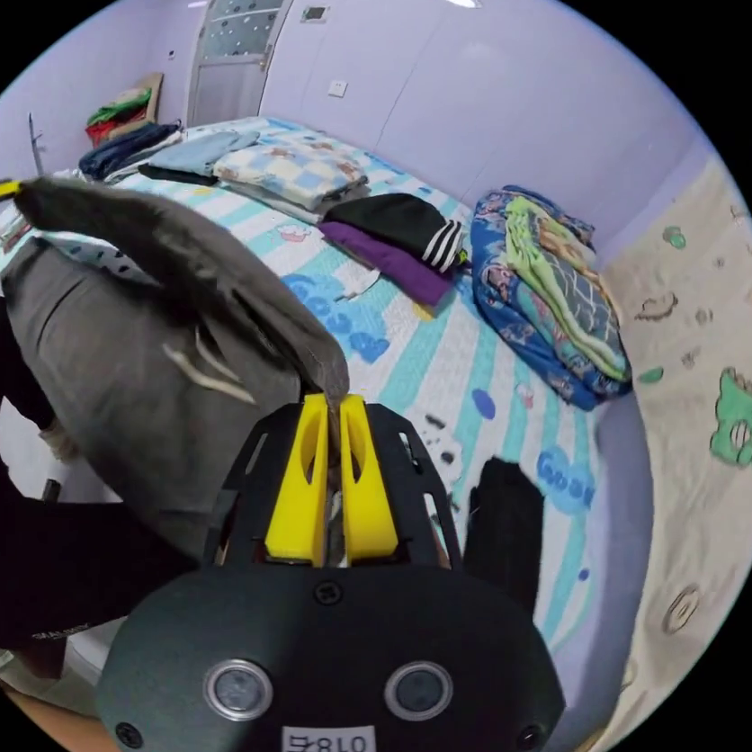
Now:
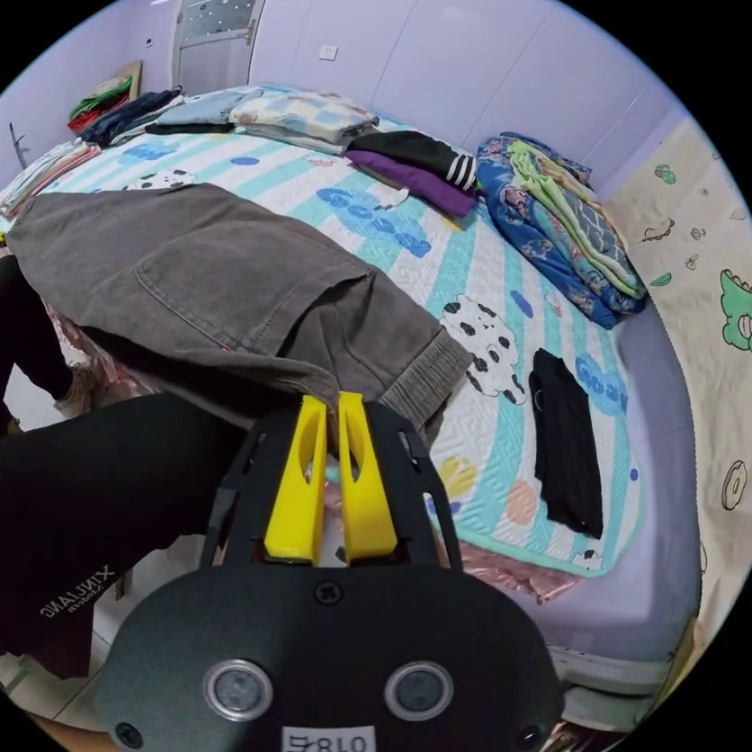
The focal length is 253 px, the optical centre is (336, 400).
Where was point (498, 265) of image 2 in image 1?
[466, 359]
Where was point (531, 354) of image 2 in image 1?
[479, 465]
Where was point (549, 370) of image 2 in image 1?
[498, 480]
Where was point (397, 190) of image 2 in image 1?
[367, 270]
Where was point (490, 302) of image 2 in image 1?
[443, 410]
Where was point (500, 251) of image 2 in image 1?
[473, 339]
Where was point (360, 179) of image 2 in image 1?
[330, 258]
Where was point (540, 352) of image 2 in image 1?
[491, 461]
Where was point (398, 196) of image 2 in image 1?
[367, 280]
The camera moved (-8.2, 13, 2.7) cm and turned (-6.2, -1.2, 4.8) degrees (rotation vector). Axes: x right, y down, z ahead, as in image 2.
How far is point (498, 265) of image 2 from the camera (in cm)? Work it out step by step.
Match in image 1: (466, 359)
Lens distortion: too large to triangulate
Depth ≈ 43.4 cm
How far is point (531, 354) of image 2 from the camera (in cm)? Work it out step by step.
Match in image 1: (479, 465)
Lens distortion: too large to triangulate
Depth ≈ 37.1 cm
